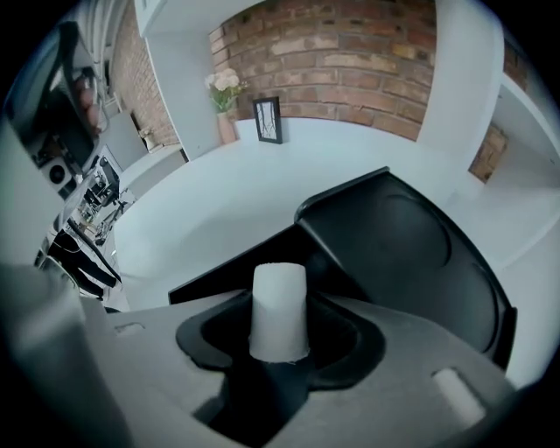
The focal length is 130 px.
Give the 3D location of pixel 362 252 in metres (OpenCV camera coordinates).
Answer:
(0.055, 0.019, 0.081)

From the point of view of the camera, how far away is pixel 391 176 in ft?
0.408

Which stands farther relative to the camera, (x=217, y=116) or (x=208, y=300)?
(x=217, y=116)

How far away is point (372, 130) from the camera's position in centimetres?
28.5

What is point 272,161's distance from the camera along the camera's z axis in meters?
0.352

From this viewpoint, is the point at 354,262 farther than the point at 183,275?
No

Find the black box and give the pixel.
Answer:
(411, 245)

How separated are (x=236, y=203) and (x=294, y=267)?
20.0 centimetres

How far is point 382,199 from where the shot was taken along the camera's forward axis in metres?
0.105

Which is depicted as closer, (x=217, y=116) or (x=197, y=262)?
(x=197, y=262)

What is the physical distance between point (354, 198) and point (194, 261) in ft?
0.745

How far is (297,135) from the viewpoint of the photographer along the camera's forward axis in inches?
16.39

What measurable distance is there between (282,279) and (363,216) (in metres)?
0.080

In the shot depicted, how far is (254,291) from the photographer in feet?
0.286

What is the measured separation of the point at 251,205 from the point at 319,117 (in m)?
0.429

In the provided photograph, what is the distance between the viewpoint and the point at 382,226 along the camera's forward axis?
0.091 metres

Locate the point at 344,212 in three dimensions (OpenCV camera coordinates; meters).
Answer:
(0.051, -0.010, 0.100)

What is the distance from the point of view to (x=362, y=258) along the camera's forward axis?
79mm
